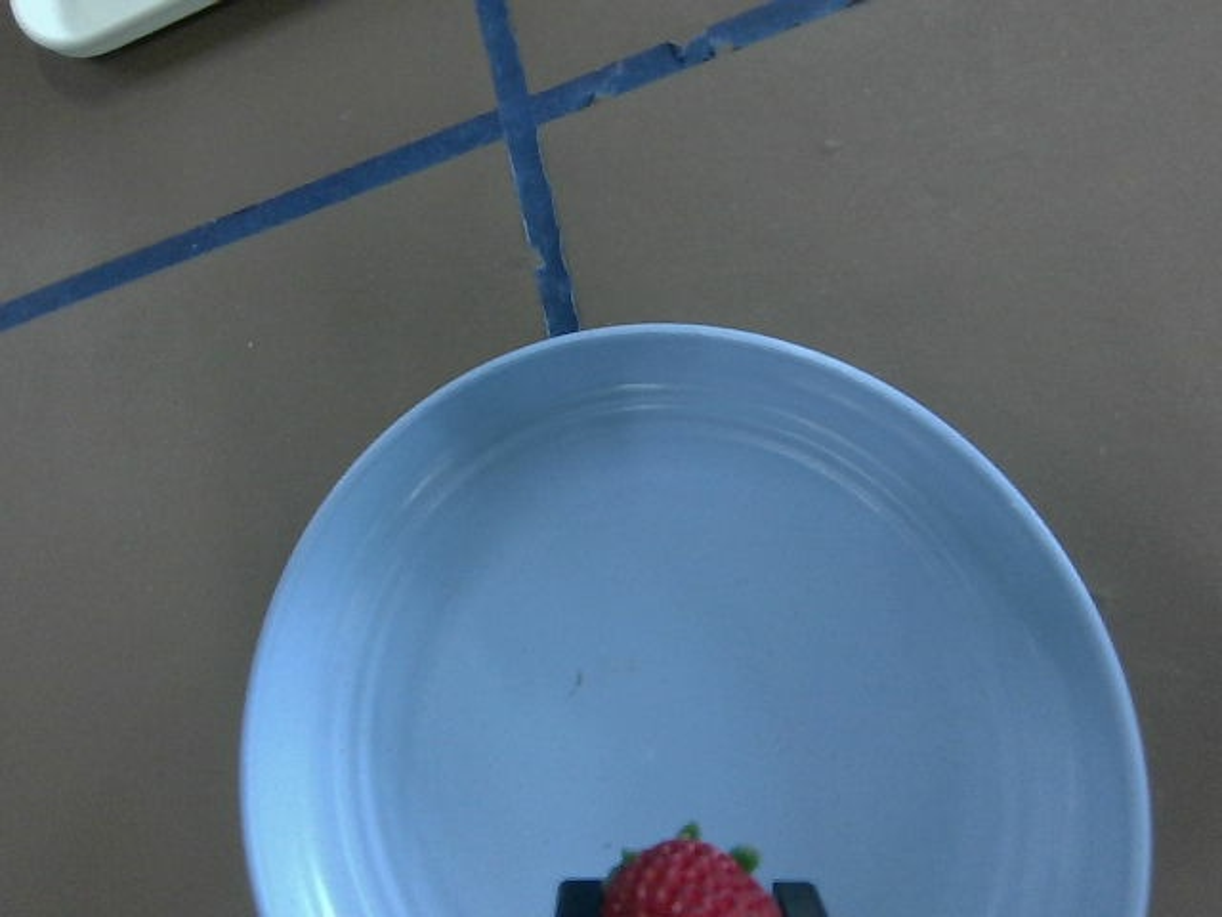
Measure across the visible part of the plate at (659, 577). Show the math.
True span: about 19.3 cm
Edges: (268, 620), (1098, 620)
Span in the image = 1098 - 268 = 830 px
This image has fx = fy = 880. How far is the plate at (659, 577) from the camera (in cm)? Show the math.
Depth = focal length * true span / span in the image = 880 * 19.3 / 830 = 20.5 cm
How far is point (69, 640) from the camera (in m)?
0.274
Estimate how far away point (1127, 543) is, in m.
0.193
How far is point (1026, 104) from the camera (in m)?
0.215
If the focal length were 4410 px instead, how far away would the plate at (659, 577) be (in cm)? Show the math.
Depth = focal length * true span / span in the image = 4410 * 19.3 / 830 = 102.5 cm
